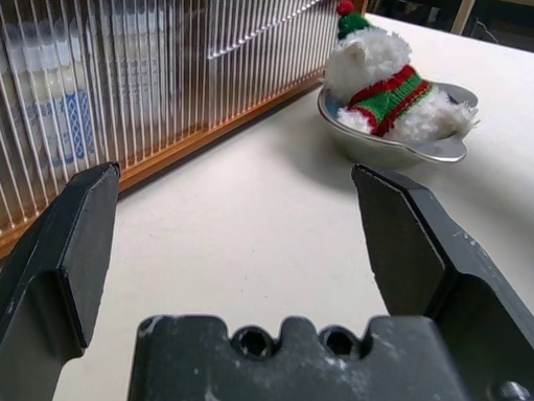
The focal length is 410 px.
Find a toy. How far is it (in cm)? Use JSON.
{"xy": [393, 105], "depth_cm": 33.6}
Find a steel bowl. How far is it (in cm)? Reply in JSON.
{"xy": [376, 152], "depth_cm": 32.2}
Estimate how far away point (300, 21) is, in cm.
37.2
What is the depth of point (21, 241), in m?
0.072
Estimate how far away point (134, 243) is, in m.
0.252
